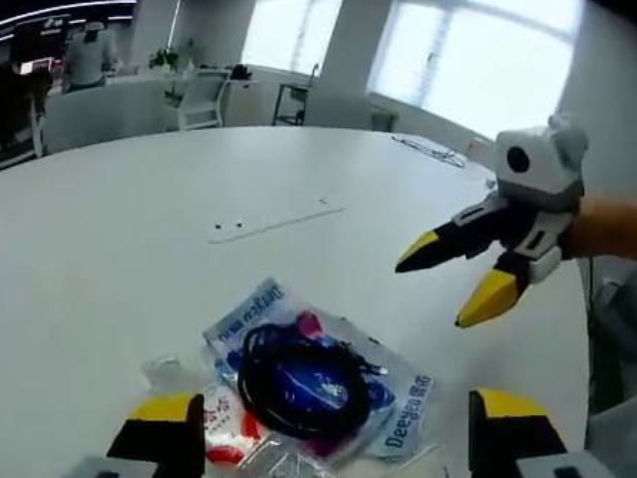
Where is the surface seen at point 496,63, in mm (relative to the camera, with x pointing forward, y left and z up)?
(1863, -1427, 1503)

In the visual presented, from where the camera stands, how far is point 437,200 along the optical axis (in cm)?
79.3

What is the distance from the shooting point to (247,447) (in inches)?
5.72

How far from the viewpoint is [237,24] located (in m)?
3.81

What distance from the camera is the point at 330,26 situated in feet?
9.31

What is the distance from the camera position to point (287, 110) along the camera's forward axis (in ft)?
10.33

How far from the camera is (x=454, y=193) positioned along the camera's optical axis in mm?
913

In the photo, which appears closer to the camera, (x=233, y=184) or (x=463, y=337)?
(x=463, y=337)

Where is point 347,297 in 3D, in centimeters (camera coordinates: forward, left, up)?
(37.0, -3.6, -7.3)

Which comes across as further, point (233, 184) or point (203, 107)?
point (203, 107)

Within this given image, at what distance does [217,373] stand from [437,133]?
8.634 feet

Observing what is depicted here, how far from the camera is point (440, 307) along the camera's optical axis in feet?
1.28

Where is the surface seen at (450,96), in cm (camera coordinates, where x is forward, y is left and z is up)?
(222.9, -111.8, 126.8)

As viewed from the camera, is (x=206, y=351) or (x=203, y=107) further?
(x=203, y=107)

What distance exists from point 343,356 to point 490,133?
2502 millimetres

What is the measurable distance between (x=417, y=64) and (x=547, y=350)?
8.960 feet

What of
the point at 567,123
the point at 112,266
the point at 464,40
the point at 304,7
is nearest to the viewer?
the point at 567,123

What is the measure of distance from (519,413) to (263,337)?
0.20m

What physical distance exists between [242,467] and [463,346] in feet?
1.00

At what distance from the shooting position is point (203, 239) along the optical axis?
40.5 centimetres

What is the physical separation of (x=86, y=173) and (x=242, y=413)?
0.63 m

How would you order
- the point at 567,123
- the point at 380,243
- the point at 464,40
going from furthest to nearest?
1. the point at 464,40
2. the point at 380,243
3. the point at 567,123

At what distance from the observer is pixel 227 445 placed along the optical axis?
0.471 feet
